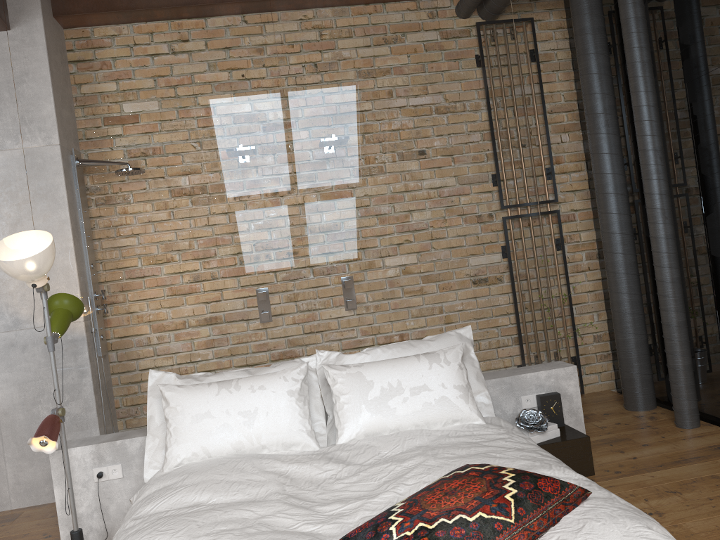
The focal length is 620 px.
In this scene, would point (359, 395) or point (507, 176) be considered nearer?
point (359, 395)

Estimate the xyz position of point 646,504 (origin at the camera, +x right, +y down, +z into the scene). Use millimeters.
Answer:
(1256, 1028, 2734)

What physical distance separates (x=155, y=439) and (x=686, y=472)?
2569 mm

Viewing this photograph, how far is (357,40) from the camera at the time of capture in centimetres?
357

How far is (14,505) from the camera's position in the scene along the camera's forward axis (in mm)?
3886

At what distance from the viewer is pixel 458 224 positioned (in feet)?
11.9

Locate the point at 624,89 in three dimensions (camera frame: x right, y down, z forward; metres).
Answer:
(1.79, -1.22, 4.22)

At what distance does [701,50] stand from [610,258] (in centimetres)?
137

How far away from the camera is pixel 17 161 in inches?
154

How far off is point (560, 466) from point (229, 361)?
188 cm

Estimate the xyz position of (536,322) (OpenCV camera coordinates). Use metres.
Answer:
(1.04, 0.31, 3.68)

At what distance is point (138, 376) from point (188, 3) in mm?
2072

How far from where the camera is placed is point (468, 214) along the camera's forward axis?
363 centimetres

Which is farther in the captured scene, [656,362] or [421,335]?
[656,362]

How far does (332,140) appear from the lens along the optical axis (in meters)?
3.54

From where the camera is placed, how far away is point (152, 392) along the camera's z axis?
313 cm

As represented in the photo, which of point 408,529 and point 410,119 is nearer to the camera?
point 408,529

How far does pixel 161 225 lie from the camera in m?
3.41

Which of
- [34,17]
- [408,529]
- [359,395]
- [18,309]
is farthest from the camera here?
[18,309]

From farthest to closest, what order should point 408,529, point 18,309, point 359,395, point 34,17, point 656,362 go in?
1. point 656,362
2. point 18,309
3. point 34,17
4. point 359,395
5. point 408,529

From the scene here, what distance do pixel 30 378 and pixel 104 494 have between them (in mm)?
1173

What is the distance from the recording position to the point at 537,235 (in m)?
3.68

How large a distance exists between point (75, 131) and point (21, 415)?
1.84 m
